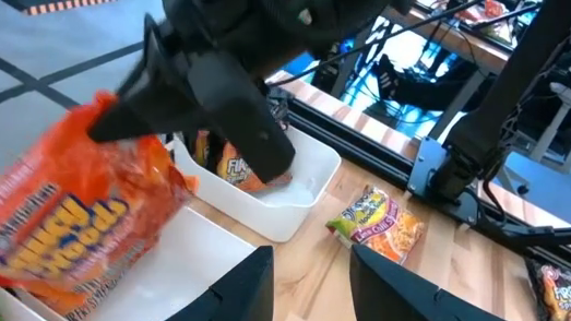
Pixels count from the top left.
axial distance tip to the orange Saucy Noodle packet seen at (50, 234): 10.8 cm
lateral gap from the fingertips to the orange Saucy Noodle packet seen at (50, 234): Left 15.8 cm
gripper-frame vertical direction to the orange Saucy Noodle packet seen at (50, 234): Down
